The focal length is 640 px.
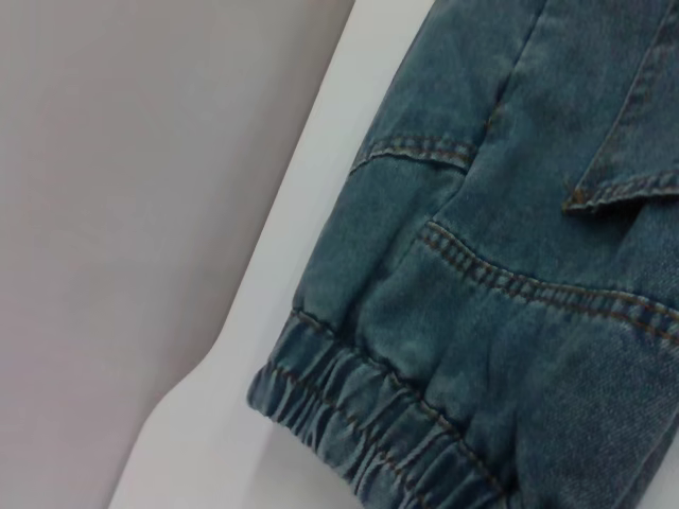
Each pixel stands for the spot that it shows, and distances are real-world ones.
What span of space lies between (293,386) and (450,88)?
15.5 cm

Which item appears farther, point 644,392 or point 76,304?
point 76,304

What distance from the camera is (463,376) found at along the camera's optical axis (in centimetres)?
25.6

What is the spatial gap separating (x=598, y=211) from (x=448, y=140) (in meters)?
0.073

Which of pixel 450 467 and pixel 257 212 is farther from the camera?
pixel 257 212

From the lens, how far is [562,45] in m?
0.294

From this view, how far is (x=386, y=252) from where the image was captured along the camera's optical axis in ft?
0.927

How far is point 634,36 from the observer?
0.279 metres

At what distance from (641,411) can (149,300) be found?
0.220 m

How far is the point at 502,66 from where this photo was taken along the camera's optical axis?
304 mm

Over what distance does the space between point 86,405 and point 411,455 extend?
0.157 m

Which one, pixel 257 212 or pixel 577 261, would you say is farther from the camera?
pixel 257 212

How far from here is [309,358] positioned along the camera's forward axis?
0.875 ft

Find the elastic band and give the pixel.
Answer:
(371, 424)

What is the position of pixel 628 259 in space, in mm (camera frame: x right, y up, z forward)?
(111, -1, 245)

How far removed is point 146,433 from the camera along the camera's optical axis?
1.059 feet

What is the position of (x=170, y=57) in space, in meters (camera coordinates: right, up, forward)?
(-0.074, 0.090, 0.293)

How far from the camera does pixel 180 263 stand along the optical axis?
32.8 cm
